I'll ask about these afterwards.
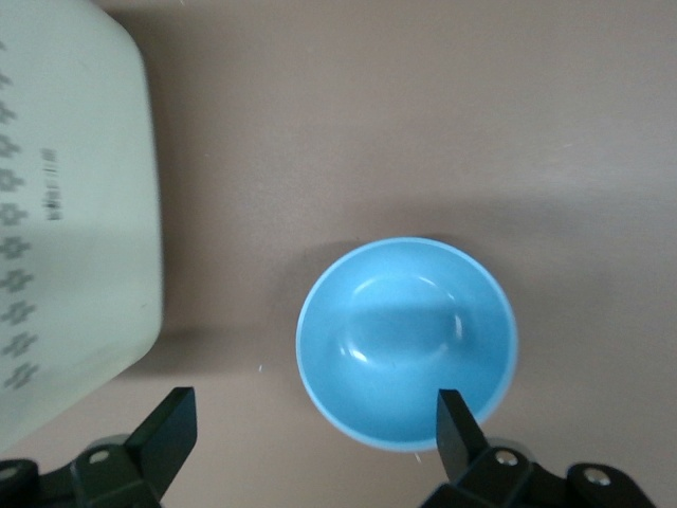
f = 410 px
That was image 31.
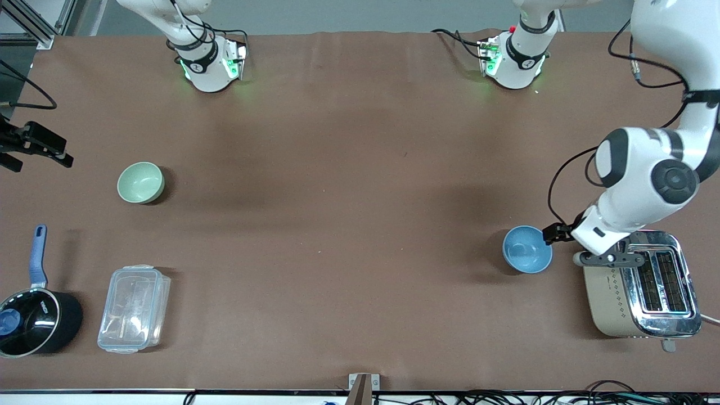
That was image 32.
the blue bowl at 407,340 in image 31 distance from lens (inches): 12
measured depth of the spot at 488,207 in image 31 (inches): 11
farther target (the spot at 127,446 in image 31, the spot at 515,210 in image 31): spot at 515,210 in image 31
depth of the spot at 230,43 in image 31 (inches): 11
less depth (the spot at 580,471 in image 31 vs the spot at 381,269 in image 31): spot at 580,471 in image 31
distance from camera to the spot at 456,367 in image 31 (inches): 11
